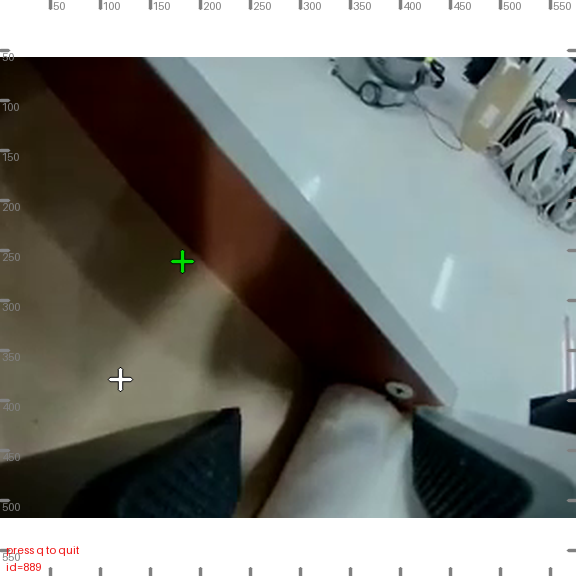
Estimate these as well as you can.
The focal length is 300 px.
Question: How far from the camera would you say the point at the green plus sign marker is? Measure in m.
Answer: 0.119 m

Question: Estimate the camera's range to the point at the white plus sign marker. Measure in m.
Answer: 0.102 m

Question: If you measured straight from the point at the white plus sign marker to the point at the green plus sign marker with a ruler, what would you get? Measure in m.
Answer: 0.050 m

